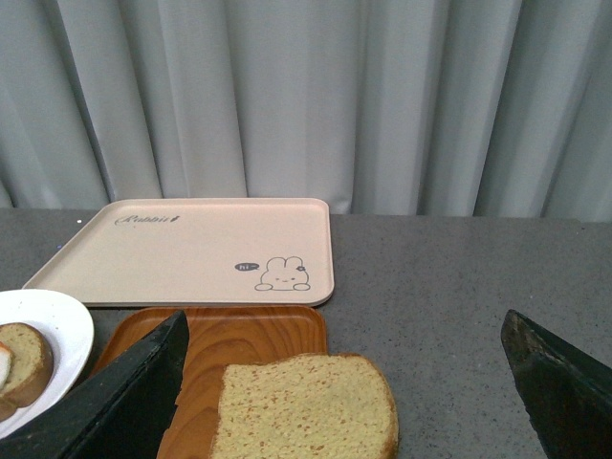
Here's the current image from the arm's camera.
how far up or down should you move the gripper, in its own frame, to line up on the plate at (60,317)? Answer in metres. The up/down move of the end effector in its own frame that lines it up with the plate at (60,317) is 0.204 metres down.
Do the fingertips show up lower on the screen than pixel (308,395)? No.
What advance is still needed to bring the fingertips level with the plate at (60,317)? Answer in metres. The fingertips would draw even with the plate at (60,317) after a forward move of 0.221 metres.
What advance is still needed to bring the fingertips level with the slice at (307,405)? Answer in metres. The fingertips would draw even with the slice at (307,405) after a forward move of 0.117 metres.
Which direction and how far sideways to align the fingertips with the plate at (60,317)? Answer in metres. The lateral offset of the plate at (60,317) from the gripper fingertips is 0.266 metres left.
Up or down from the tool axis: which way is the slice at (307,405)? To aim directly at the slice at (307,405), the end effector must shift, in its own frame, down.
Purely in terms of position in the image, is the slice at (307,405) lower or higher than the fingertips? In the image, the slice at (307,405) appears lower than the fingertips.
